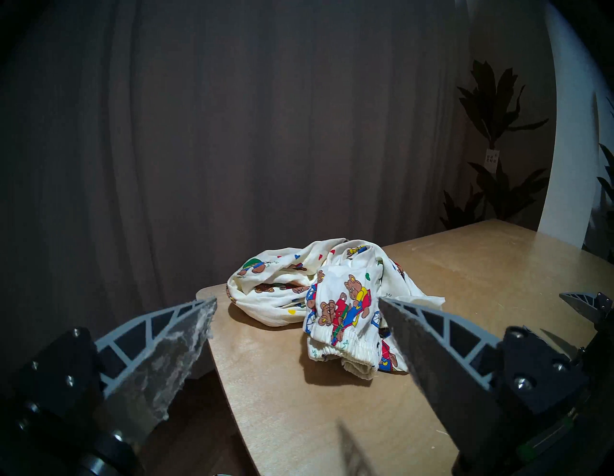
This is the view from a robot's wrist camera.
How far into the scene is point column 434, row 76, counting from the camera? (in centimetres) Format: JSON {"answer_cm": 111.5}
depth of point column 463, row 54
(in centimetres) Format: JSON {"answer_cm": 118.9}
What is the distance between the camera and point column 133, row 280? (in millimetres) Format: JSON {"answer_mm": 750}
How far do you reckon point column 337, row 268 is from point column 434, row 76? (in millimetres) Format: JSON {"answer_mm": 1419}
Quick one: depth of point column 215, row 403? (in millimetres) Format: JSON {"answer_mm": 877}
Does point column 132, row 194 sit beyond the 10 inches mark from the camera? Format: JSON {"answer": true}
